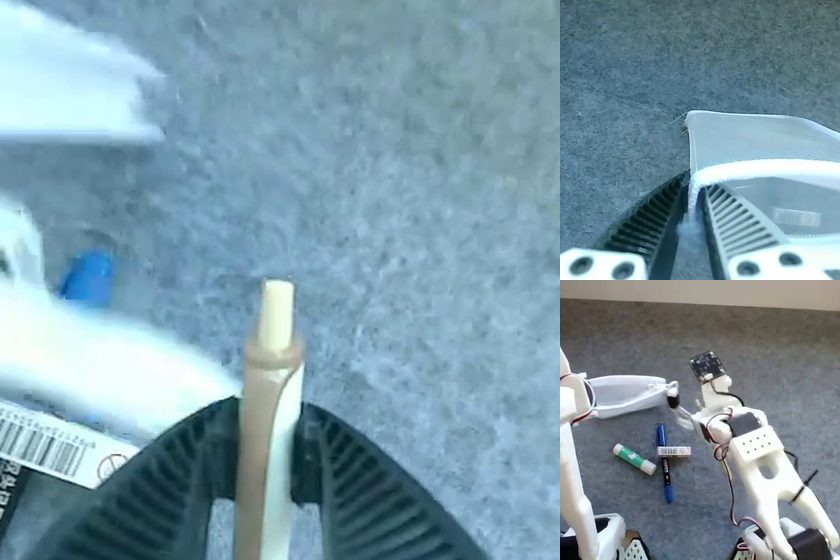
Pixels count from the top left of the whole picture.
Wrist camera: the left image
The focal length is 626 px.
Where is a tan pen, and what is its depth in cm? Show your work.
Pixel: (271, 371)
Endpoints: (238, 455), (290, 459)
Apparent size = √((290 − 238)² + (459 − 455)²) = 52 px
Physical size ≈ 1.0 cm
Depth = focal length × physical size / apparent size = 626 × 1.0 / 52 = 12.0 cm
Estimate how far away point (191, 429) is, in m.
0.119
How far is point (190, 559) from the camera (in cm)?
9.5
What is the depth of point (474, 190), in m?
0.220
